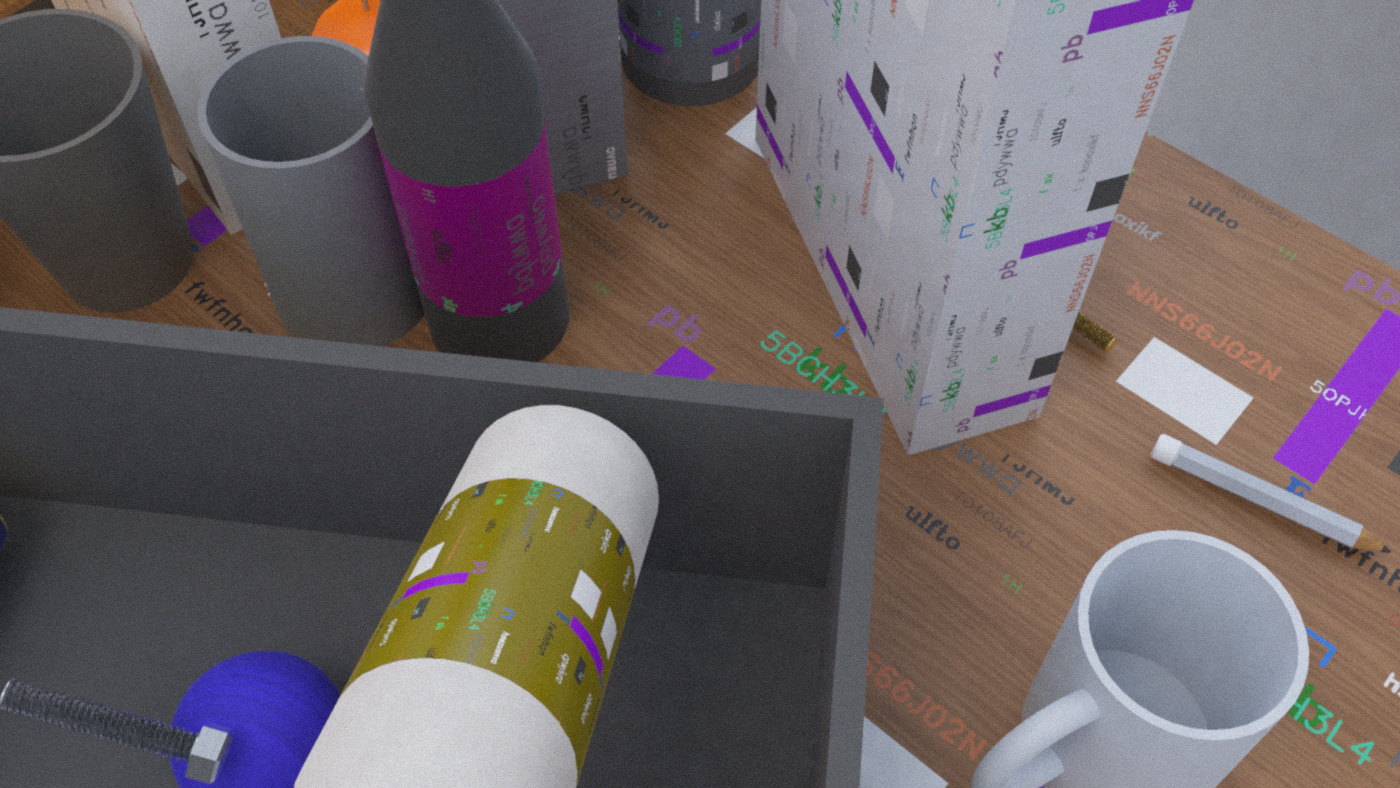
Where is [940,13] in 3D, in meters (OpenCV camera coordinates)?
(0.071, -0.113, 0.413)

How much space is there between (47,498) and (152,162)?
0.451 ft

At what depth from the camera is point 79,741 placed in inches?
19.22

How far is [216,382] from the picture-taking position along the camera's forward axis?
453 mm

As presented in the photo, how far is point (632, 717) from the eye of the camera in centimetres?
49.3

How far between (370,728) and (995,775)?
20.7cm

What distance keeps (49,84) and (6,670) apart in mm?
236

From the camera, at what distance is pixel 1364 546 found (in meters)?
0.527

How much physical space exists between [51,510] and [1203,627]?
1.404ft

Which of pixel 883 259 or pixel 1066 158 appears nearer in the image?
pixel 1066 158

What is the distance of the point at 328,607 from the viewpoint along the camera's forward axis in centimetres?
51.7

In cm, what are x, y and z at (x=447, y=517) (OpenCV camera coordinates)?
(-6.8, 3.3, 37.3)

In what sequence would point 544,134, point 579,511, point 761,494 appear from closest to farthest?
point 579,511 → point 761,494 → point 544,134

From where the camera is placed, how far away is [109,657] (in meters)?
0.506

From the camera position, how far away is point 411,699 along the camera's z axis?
303 millimetres

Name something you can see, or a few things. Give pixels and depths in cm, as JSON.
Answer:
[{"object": "pencil", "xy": [1265, 494], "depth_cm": 53.5}, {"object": "ball", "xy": [259, 716], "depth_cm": 43.5}]

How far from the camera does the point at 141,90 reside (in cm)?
52.8

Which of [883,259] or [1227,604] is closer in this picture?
[1227,604]
